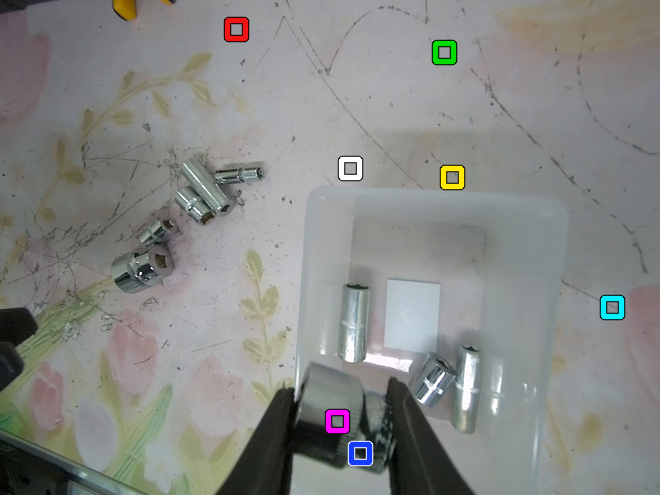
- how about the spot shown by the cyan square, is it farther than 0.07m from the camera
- yes
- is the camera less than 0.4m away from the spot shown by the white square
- yes
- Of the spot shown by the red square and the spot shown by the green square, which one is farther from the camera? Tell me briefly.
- The spot shown by the red square is the more distant one.
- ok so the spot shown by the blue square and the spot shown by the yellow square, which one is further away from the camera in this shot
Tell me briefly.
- The spot shown by the yellow square is deeper.
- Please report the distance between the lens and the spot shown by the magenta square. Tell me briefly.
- The camera is 0.078m from the spot shown by the magenta square.
